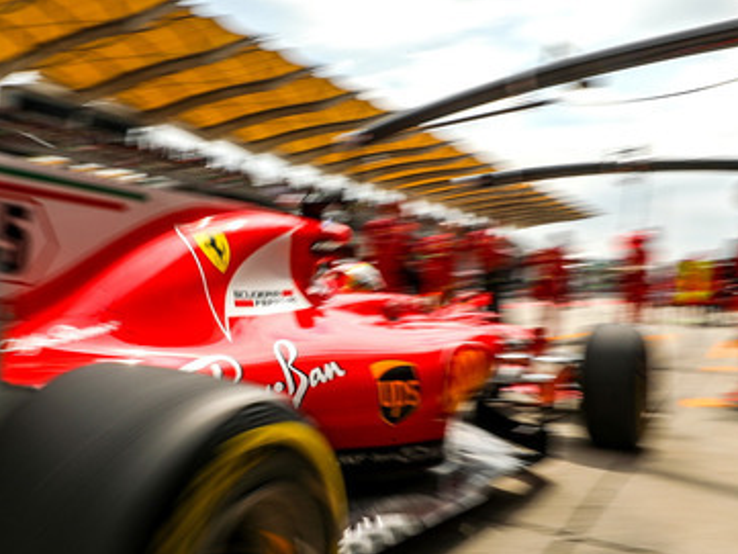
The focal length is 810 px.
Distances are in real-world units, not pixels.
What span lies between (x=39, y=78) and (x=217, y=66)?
141 inches

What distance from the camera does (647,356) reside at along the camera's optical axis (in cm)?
520

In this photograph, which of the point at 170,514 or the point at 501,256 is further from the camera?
the point at 501,256

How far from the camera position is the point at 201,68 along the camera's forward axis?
1580 centimetres

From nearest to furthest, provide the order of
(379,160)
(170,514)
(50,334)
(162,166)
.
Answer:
(170,514), (50,334), (162,166), (379,160)

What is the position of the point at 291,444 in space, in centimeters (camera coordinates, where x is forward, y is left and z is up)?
(165, 16, -34)

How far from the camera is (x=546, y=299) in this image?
1089cm

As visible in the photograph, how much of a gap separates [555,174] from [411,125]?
201 cm

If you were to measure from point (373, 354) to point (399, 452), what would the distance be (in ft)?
1.32

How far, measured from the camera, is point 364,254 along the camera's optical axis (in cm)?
914

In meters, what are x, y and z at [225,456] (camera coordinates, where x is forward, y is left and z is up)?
(1.47, 0.27, -0.33)

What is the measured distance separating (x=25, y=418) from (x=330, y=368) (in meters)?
1.36

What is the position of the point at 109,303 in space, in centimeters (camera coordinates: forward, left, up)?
(242, 81, -8)

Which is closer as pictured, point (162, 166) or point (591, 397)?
point (591, 397)

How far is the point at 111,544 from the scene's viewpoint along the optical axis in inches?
49.9

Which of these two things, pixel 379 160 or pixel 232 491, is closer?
pixel 232 491

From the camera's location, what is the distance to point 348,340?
3.00 m

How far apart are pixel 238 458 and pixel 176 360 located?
0.97 metres

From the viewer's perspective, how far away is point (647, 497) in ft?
13.5

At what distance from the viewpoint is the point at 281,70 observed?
55.1ft

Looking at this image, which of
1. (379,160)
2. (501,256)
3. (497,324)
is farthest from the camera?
(379,160)

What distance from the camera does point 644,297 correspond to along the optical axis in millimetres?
12076

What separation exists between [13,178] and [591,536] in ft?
8.42
